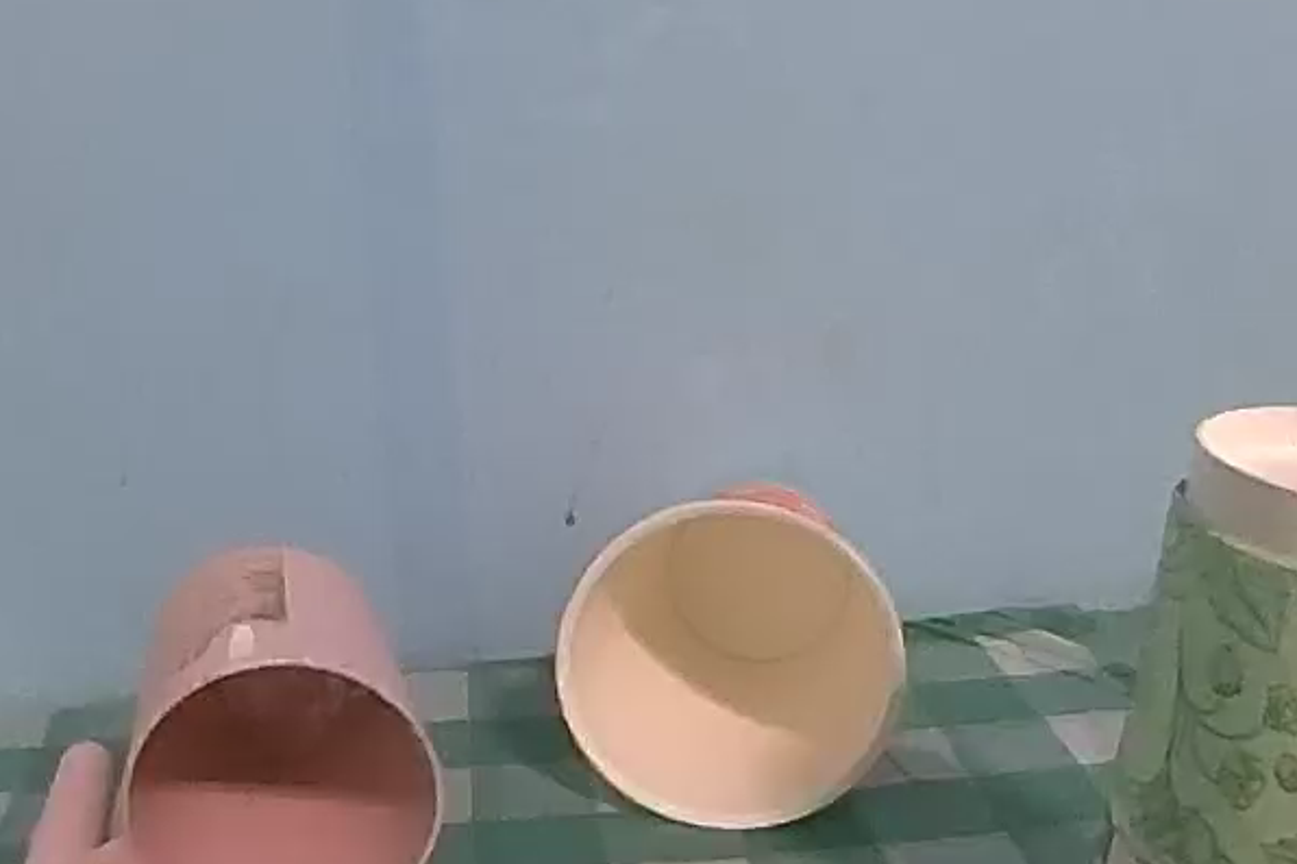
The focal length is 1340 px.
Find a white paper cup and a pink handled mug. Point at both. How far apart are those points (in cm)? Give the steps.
White paper cup: at (730, 664), depth ~ 38.3 cm
Pink handled mug: at (262, 773), depth ~ 36.5 cm
Difference in the image plane ~ 13.5 cm
Depth difference = 38.3 - 36.5 = 1.8 cm
Straight-line distance = sqrt(difference in the image plane**2 + depth difference**2) = sqrt(13.5**2 + 1.8**2) = 13.6 cm
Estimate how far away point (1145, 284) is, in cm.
43.6
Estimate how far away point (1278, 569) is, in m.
0.18
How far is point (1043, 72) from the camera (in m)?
0.40
